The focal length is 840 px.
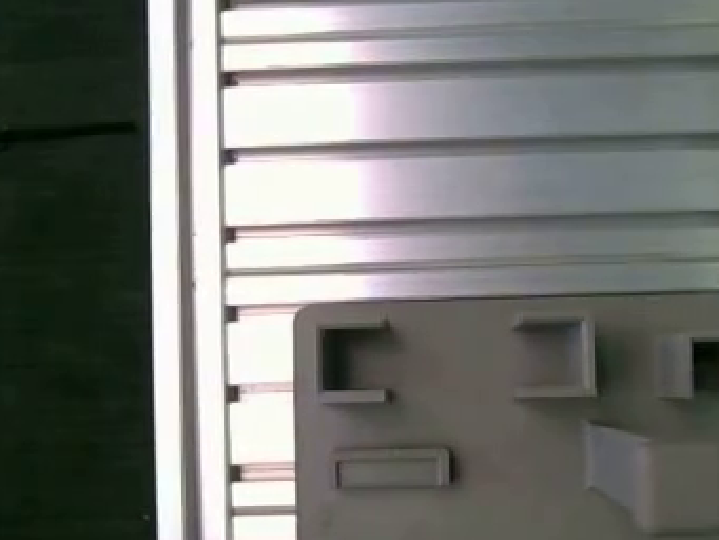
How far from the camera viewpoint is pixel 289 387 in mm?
423

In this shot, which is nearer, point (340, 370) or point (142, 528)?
point (340, 370)

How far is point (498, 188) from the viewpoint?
1.385ft

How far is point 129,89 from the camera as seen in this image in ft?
4.41

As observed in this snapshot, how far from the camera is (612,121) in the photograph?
16.56 inches

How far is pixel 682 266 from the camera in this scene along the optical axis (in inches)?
16.09

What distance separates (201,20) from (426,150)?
5.28 inches

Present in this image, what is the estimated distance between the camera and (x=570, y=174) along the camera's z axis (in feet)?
1.38

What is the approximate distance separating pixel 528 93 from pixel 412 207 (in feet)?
0.27

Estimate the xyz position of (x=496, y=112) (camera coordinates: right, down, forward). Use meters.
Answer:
(0.070, -0.079, 0.427)

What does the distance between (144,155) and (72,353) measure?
0.32 m

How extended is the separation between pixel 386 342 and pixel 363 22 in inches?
6.47

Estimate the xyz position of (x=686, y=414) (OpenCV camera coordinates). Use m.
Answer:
(0.159, 0.070, 0.393)

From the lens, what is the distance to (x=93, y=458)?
127.3 cm

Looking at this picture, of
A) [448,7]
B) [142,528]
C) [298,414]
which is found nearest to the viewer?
[298,414]

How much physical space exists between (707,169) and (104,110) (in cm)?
110.6

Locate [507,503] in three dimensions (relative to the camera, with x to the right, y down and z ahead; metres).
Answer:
(0.072, 0.113, 0.395)

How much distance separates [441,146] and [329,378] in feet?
0.43

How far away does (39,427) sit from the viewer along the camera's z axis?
4.228 ft

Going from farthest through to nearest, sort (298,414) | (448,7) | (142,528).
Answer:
(142,528), (448,7), (298,414)

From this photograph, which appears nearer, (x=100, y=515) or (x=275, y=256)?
(x=275, y=256)

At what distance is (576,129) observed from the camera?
42.2 centimetres

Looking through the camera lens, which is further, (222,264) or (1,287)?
(1,287)
